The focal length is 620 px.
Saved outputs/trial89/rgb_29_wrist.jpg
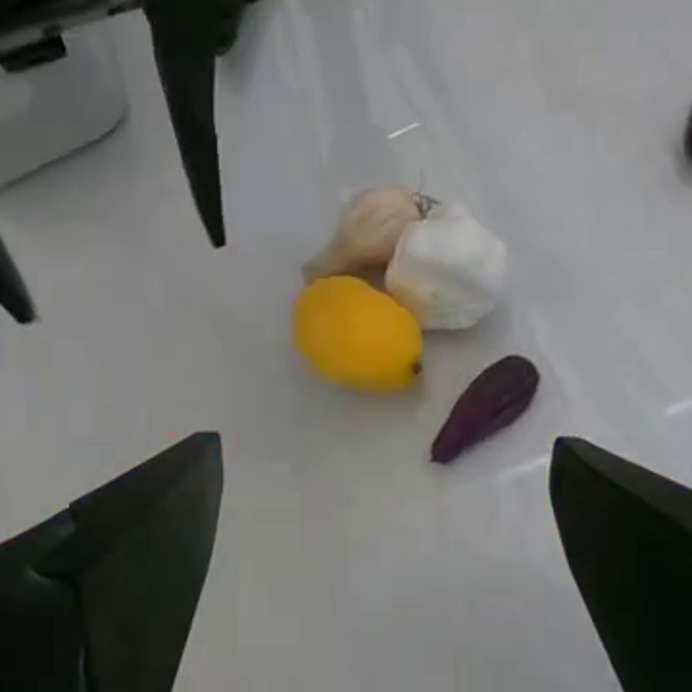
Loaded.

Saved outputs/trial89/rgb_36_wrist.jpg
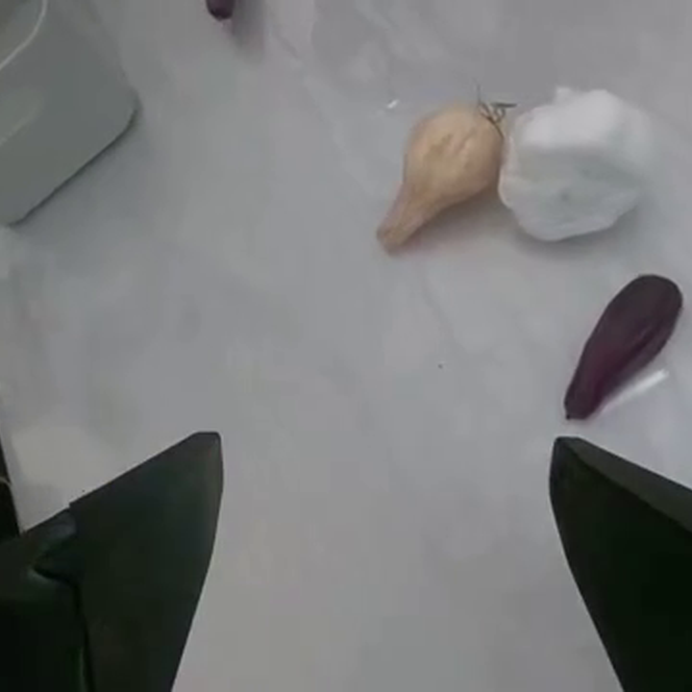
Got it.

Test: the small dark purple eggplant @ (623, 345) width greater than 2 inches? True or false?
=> False.
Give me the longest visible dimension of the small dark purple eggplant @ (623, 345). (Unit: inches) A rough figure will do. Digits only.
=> 2
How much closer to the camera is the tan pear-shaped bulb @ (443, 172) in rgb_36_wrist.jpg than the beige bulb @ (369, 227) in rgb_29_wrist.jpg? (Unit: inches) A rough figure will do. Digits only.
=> 2
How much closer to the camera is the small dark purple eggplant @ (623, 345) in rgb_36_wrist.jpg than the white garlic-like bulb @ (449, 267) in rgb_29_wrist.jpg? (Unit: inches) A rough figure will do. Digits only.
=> 2
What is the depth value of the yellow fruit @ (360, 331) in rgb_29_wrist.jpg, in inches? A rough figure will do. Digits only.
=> 11
